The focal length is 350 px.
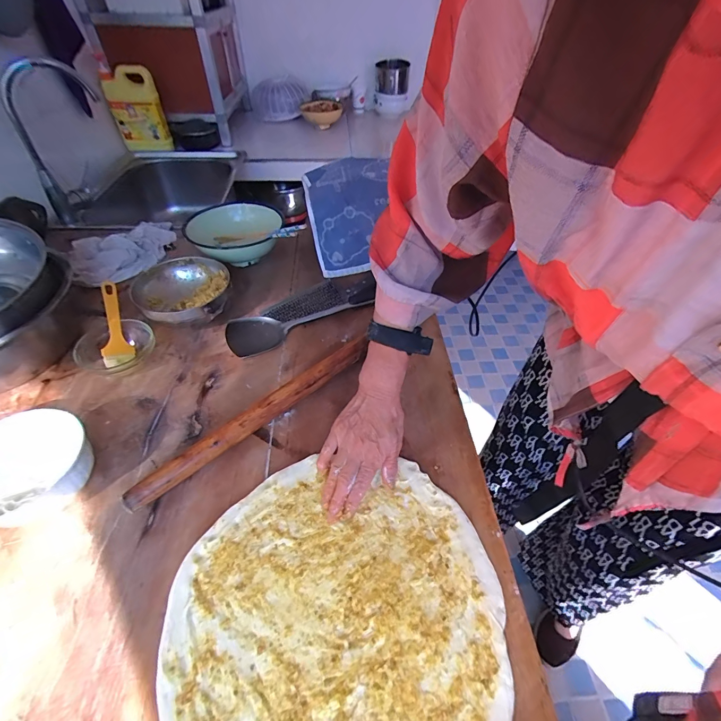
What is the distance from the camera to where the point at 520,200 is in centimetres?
20.7

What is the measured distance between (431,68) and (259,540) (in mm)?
448

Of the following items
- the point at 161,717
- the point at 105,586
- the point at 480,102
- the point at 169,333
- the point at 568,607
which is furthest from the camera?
the point at 568,607

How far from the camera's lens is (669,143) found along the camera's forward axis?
0.145 m

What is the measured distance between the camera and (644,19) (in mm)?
138

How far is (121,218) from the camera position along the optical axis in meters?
1.051

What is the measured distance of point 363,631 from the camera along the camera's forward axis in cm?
33.3

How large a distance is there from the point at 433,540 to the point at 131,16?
131.5 cm

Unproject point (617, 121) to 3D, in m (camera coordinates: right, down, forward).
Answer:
(0.117, -0.109, 0.161)

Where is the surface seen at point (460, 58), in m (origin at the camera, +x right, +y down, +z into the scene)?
(0.053, -0.162, 0.190)

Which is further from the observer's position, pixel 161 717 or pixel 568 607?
pixel 568 607

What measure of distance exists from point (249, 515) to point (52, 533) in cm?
21.3

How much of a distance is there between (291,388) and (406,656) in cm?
31.5

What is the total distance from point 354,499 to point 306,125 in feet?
4.969

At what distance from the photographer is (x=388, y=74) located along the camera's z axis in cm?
146.6

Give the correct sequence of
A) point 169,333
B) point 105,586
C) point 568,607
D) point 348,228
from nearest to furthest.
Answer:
point 105,586
point 169,333
point 348,228
point 568,607

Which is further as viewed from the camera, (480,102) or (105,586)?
(105,586)

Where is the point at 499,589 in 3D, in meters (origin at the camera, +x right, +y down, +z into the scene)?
(0.140, 0.230, 0.356)

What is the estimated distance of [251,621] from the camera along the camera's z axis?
33.7cm

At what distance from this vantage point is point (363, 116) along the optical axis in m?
1.598

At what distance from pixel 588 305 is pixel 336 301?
0.453 metres

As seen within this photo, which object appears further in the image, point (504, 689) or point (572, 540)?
point (572, 540)

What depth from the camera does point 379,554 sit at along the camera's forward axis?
0.377 meters
